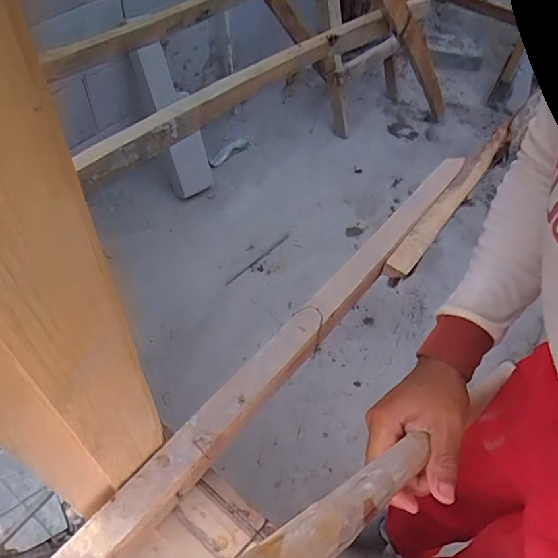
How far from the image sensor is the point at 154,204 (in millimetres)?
1663

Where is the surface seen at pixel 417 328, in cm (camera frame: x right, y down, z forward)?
(43.7, 15.5, 149.2)

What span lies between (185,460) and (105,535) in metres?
0.09

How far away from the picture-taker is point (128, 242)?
5.104 ft

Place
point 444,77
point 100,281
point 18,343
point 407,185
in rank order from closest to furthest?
point 18,343
point 100,281
point 407,185
point 444,77

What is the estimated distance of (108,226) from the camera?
5.286 ft

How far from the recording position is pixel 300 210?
5.644 ft

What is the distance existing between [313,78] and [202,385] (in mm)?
1442

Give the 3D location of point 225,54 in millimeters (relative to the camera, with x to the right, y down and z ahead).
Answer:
(-201, -851, 1789)

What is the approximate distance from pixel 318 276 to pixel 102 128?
89.9cm

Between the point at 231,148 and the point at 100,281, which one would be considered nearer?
the point at 100,281

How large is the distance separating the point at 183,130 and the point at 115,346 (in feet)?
2.11

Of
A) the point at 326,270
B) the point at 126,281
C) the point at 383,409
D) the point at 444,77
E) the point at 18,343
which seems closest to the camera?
the point at 18,343

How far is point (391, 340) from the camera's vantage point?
4.781 feet

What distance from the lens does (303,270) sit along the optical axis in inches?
63.46

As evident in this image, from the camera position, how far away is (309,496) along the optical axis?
1182 mm

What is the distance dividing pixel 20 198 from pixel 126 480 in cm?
35.6

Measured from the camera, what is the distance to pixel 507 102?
201.0 centimetres

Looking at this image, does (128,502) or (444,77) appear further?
(444,77)

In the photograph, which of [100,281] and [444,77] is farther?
[444,77]

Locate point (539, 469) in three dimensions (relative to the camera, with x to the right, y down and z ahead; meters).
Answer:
(0.309, 0.227, 0.560)

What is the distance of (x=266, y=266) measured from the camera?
1592 mm

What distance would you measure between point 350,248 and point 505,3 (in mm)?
1221
